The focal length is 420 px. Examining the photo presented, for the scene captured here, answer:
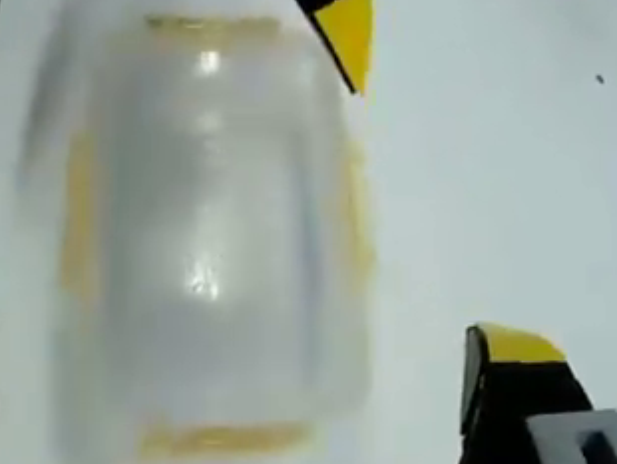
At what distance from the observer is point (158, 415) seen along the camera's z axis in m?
0.197

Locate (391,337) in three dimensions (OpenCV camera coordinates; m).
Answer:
(0.049, 0.061, 0.236)

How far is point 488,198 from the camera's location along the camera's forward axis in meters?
0.272

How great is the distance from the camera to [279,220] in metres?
0.234

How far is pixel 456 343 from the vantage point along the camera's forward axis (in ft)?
0.804

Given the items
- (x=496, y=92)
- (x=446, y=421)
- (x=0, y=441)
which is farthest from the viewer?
(x=496, y=92)

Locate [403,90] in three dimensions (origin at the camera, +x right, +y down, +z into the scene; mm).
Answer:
(68, -93, 274)

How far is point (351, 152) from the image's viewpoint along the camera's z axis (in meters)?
0.253

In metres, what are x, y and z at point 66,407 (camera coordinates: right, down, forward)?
(-0.119, 0.100, 0.185)

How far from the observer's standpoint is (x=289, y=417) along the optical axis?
8.40 inches

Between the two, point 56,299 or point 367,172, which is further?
point 367,172

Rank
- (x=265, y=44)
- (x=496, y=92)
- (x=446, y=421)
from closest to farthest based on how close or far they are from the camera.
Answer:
(x=446, y=421) → (x=265, y=44) → (x=496, y=92)

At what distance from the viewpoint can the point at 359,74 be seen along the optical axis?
141 millimetres

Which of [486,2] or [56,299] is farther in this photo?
[486,2]

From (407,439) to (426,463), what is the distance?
25 mm

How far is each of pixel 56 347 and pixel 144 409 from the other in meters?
0.056

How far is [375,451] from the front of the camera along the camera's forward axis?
22.0 centimetres

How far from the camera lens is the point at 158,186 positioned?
221mm

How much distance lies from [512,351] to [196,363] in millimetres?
160

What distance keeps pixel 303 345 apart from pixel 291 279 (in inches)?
1.44

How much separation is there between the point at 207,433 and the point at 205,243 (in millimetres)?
104

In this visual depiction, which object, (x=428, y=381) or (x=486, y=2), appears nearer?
(x=428, y=381)

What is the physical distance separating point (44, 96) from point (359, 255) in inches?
8.41
